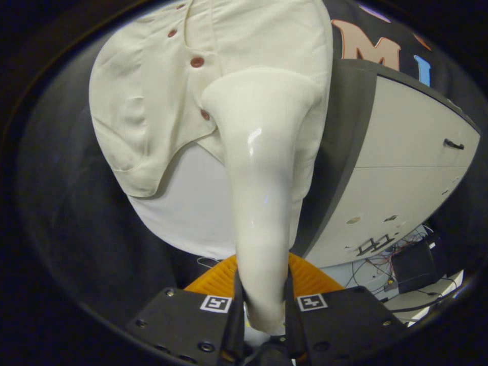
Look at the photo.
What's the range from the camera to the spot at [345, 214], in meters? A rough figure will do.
0.29 m.
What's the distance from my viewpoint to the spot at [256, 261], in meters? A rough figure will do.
0.09 m.
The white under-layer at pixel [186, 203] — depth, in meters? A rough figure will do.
0.27 m.
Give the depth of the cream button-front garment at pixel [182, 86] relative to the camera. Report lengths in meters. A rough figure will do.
0.15 m.
